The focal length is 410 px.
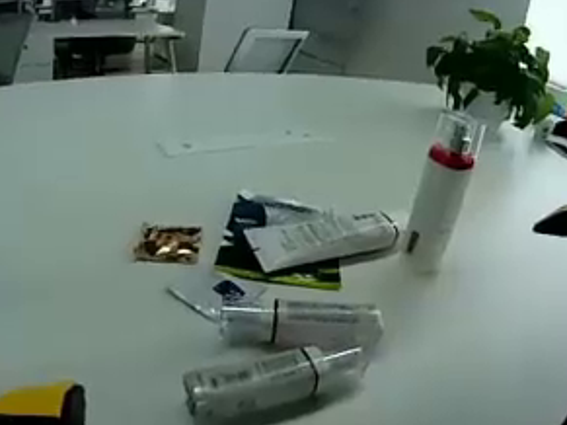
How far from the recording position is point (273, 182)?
0.562m

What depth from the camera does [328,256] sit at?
405 mm

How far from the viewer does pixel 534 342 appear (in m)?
0.323

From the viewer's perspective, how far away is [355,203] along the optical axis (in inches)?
21.17

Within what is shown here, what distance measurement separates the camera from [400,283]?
0.393 m

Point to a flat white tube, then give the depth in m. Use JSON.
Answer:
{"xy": [324, 242], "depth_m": 0.405}

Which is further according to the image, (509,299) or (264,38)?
(264,38)

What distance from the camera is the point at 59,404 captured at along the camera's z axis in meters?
0.088

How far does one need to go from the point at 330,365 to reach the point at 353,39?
11.769ft

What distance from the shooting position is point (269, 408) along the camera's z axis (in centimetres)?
25.5

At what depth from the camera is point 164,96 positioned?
887mm

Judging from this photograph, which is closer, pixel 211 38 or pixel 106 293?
pixel 106 293

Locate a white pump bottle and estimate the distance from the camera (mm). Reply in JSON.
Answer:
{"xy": [441, 195], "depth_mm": 371}

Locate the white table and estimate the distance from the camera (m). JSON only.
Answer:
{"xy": [32, 184], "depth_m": 0.468}

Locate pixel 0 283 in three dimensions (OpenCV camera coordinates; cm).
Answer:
(-26.1, 6.5, 30.8)

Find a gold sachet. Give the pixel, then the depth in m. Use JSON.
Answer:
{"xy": [168, 244], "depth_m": 0.401}

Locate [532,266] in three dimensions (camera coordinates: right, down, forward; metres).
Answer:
(0.311, 0.070, 0.446)

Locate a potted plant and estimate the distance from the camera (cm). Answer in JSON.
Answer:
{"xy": [495, 67], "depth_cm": 94.8}

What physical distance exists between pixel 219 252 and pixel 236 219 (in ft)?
0.213

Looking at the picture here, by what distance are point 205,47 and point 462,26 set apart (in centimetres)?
187.2

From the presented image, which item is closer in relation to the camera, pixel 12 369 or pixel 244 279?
pixel 12 369

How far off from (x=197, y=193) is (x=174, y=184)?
40 millimetres

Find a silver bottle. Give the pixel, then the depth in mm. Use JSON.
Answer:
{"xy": [275, 385], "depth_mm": 242}
